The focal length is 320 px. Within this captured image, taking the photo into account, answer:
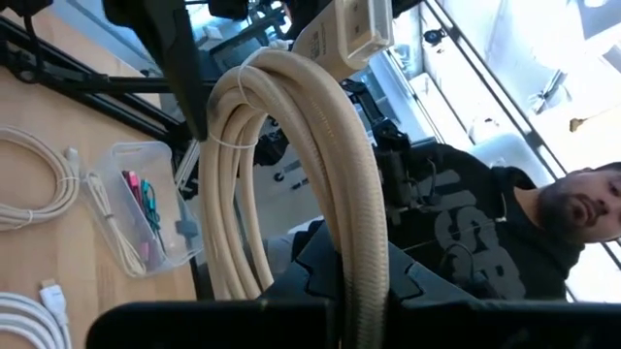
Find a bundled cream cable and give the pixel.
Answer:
(320,184)

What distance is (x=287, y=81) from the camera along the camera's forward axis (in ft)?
0.313

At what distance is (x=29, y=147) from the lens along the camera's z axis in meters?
0.398

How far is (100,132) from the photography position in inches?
20.61

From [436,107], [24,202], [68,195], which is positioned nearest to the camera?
[24,202]

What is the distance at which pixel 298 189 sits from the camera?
13.264 feet

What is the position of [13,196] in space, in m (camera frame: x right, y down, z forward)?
(-0.347, 0.021, 0.359)

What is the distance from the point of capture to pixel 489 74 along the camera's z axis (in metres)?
2.774

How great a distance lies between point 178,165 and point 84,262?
307 millimetres

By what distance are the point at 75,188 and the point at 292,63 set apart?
45.5 cm

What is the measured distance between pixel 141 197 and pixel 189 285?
17.6cm

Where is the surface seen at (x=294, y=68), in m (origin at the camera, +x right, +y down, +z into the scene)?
(-0.005, -0.032, 0.092)

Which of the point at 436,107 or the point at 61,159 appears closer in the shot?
the point at 61,159

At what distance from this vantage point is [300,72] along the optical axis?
0.296 ft

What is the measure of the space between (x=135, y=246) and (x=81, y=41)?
40.8 centimetres

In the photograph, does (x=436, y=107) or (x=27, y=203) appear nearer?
(x=27, y=203)

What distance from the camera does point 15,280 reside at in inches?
12.87

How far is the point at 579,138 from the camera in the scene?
214.9 centimetres
